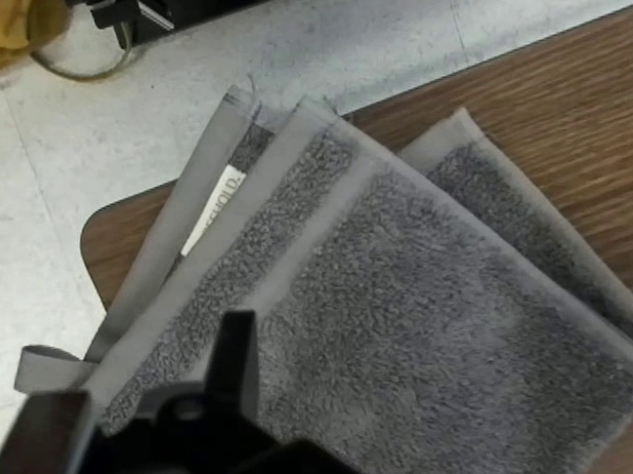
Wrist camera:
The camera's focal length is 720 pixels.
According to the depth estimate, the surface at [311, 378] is 10.4 inches from the camera.
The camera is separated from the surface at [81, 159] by 37.8 inches.
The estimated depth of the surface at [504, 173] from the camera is 10.1 inches.
